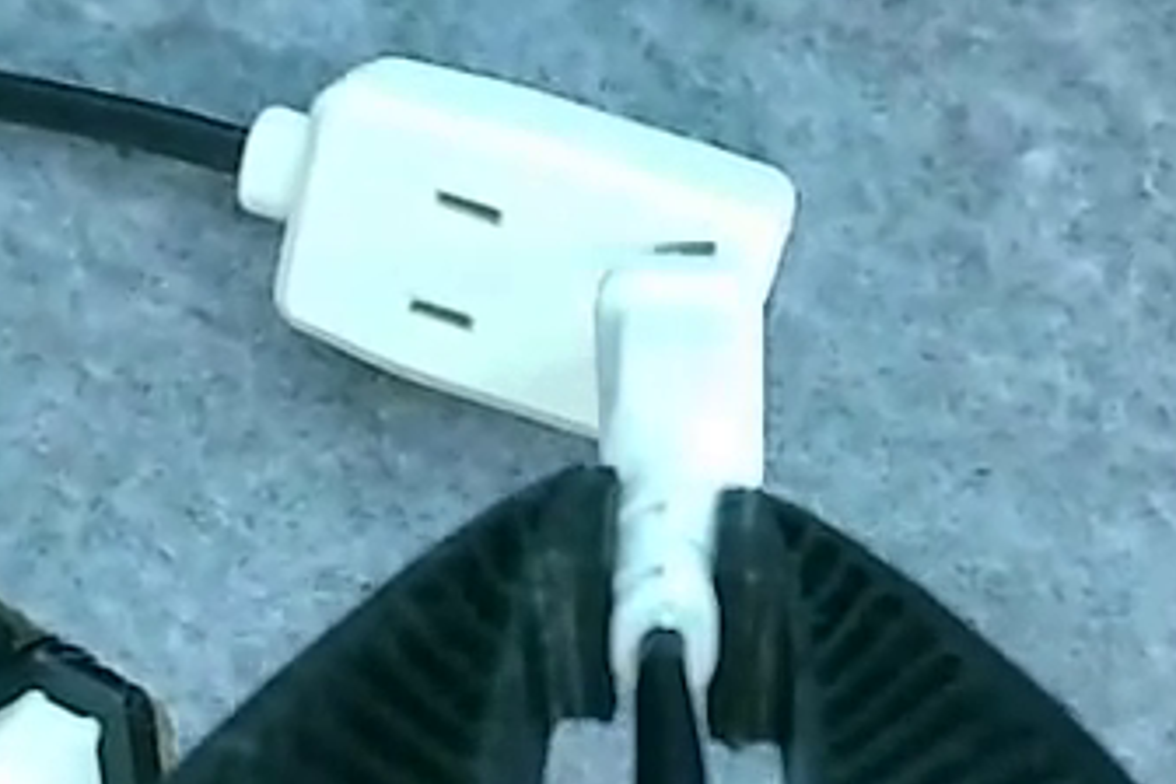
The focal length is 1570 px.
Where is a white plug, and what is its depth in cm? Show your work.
Pixel: (463, 208)
Edges: (454, 391), (546, 97)
Size in pixels = sqrt((546 - 454)^2 + (391 - 97)^2) = 308 px
Physical size ≈ 3.2 cm
Distance = focal length * physical size / size in pixels = 1570 * 3.2 / 308 = 16.3 cm
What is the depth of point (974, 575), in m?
0.186
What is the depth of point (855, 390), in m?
0.180
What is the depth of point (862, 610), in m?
0.111
